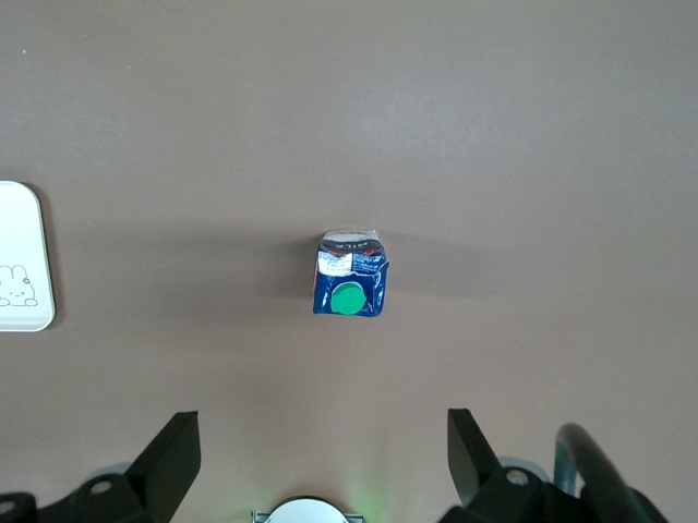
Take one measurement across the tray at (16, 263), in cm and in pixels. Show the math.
True size: about 21.7 cm
Edge pixels: (27, 186), (27, 331)
Apparent size = 331 - 186 = 145 px
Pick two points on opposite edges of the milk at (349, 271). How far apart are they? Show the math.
True size: about 6.9 cm
Edge pixels: (316, 270), (385, 274)
Apparent size = sqrt((385 - 316)^2 + (274 - 270)^2) = 69 px
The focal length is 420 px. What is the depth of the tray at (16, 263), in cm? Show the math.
Distance from the camera = focal length * true size / apparent size = 420 * 21.7 / 145 = 62.9 cm
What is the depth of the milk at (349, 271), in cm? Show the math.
Distance from the camera = focal length * true size / apparent size = 420 * 6.9 / 69 = 42.0 cm
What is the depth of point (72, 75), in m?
0.556
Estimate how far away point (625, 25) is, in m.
0.543
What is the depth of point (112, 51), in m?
0.550
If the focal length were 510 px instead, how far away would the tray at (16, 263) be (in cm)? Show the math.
Distance from the camera = focal length * true size / apparent size = 510 * 21.7 / 145 = 76.3 cm
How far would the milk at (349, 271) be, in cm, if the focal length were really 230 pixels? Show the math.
Distance from the camera = focal length * true size / apparent size = 230 * 6.9 / 69 = 23.0 cm
